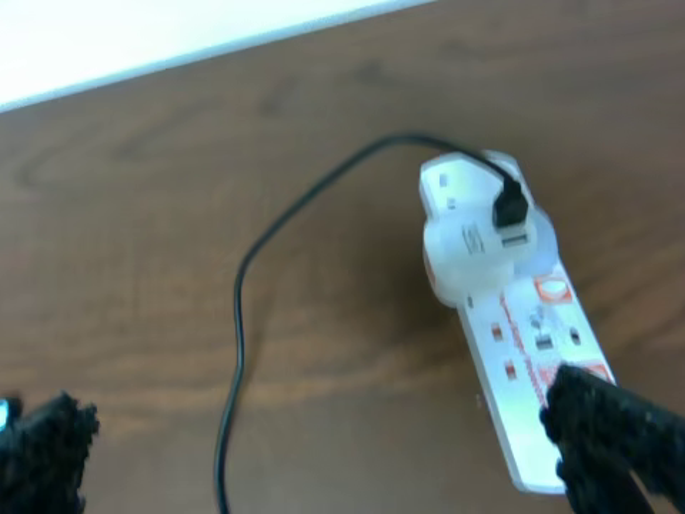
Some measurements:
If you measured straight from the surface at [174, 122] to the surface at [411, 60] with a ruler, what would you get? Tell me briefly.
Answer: A string stretched from the surface at [174, 122] to the surface at [411, 60] would measure 225 mm.
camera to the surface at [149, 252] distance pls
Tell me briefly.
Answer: The surface at [149, 252] is at a depth of 359 mm.
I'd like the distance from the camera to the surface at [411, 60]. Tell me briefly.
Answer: The surface at [411, 60] appears at a camera distance of 421 mm.
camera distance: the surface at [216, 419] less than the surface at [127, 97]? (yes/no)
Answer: yes
